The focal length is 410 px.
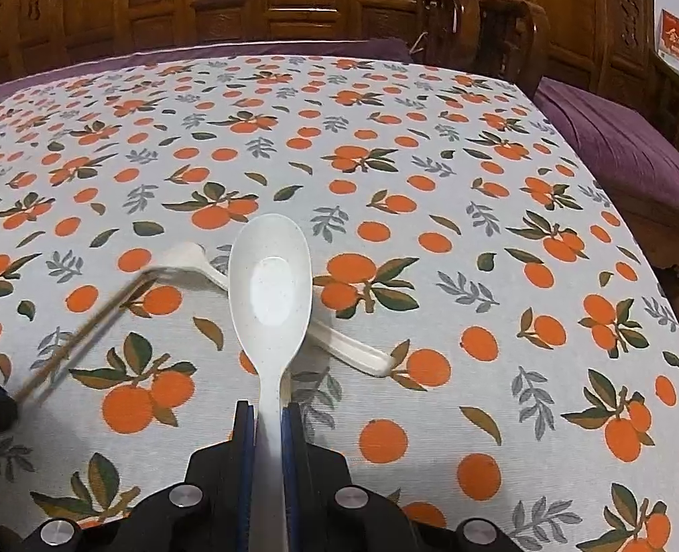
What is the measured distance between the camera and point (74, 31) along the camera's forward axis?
1.006 m

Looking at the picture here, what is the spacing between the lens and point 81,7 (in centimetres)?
96.3

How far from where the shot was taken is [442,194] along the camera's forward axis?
0.976 feet

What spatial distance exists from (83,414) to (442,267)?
0.209 m

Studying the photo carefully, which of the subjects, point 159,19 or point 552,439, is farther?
point 159,19

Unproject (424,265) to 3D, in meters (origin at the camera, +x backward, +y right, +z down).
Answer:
(-0.241, 0.050, -0.006)

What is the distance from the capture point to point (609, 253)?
0.895 ft

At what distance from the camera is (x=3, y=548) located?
0.333 ft

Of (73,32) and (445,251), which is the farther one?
(73,32)

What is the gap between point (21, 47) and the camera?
1008mm

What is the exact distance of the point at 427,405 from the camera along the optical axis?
0.177 meters

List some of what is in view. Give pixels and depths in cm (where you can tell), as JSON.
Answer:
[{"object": "orange-print cloth", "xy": [436, 237], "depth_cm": 26.1}, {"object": "white spoon", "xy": [269, 286], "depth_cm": 15.2}, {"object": "purple cushion", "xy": [625, 143]}]

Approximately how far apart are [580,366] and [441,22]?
0.777m

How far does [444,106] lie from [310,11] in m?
0.834

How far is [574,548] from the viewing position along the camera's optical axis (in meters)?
0.129

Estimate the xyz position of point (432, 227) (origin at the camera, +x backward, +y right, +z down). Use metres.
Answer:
(-0.268, 0.062, -0.032)

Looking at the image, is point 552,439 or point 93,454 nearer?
point 93,454

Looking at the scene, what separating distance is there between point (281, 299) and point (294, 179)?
0.168 metres
